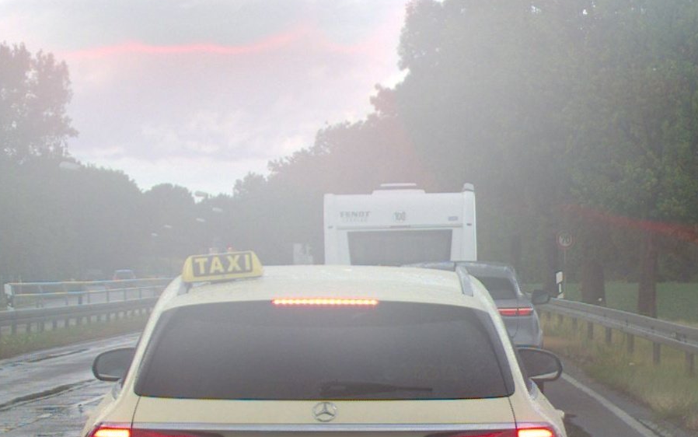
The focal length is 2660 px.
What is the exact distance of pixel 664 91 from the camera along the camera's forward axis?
64.5 m

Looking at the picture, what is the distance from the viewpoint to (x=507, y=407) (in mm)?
8853

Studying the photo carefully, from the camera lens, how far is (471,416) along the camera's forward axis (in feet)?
28.7

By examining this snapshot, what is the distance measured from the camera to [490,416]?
28.8 feet

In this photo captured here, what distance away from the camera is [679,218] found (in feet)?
231

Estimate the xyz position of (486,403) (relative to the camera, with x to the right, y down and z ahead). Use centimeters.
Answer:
(45, 60, 870)

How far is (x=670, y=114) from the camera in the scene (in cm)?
6613

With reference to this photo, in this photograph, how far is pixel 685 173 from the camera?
69491mm

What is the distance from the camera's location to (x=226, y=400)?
8.74 m

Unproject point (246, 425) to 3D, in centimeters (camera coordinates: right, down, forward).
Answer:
(-34, 67, 875)

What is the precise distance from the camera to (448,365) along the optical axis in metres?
8.71
